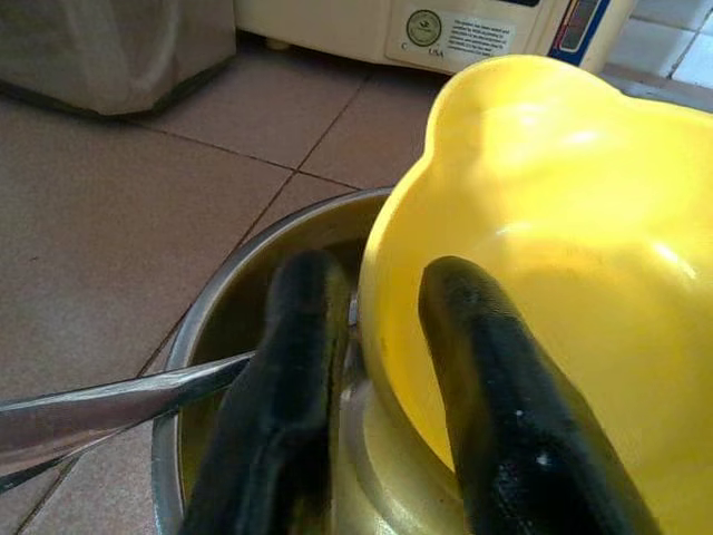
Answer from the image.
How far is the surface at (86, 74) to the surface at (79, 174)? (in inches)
1.7
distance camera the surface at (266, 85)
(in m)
0.270
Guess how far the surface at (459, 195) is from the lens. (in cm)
15.4
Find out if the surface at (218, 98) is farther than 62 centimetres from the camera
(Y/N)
N
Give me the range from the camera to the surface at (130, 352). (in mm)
141
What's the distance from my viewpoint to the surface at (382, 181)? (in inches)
8.7
